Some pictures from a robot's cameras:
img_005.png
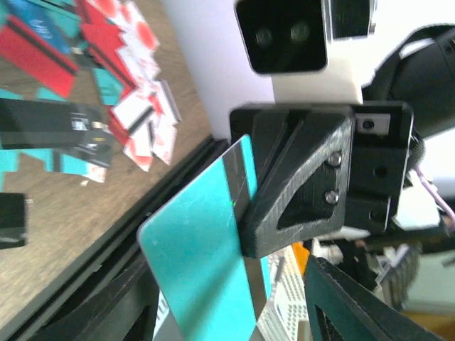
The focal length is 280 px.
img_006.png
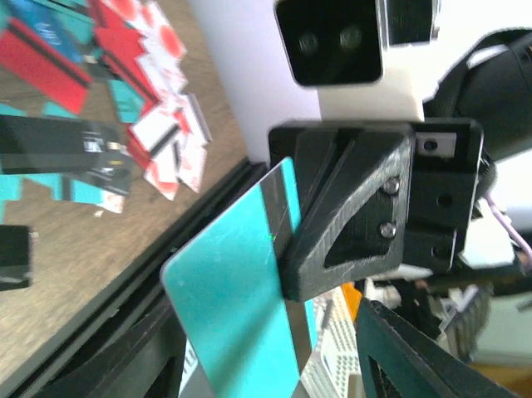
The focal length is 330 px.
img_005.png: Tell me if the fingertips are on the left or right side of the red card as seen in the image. right
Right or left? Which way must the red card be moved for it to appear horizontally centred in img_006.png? right
